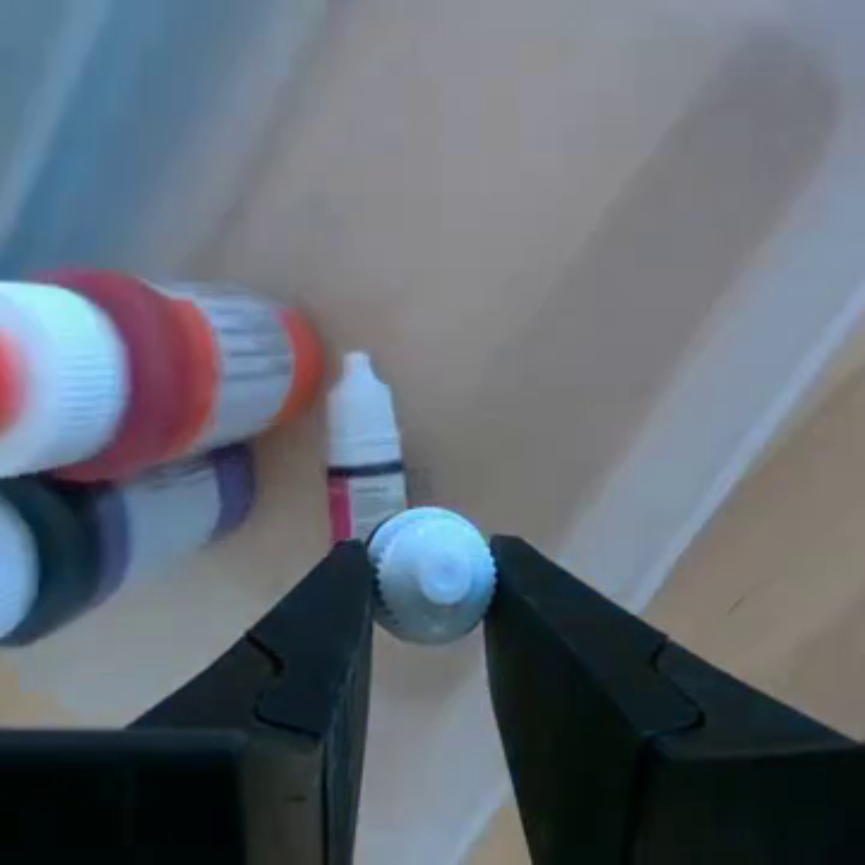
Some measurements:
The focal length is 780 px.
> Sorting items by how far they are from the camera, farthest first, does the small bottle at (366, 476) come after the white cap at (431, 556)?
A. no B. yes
A.
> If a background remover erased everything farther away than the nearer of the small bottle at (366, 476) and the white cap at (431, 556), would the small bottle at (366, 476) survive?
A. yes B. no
B.
